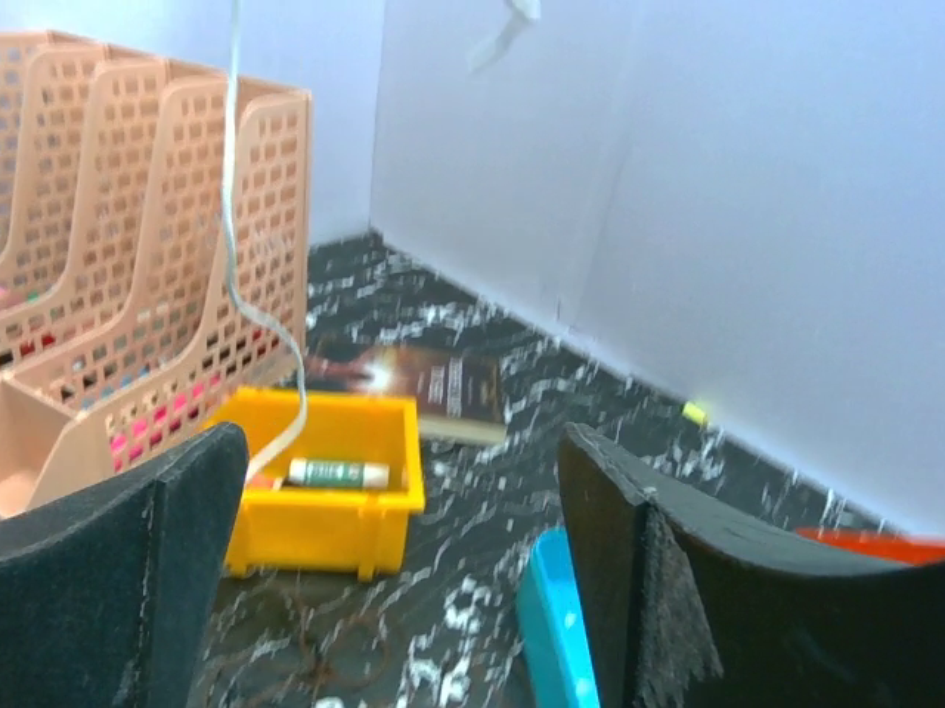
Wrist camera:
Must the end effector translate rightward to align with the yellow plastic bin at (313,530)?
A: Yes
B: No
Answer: B
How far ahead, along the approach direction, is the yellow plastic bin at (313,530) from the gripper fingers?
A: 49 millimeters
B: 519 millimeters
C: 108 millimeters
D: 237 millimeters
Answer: C
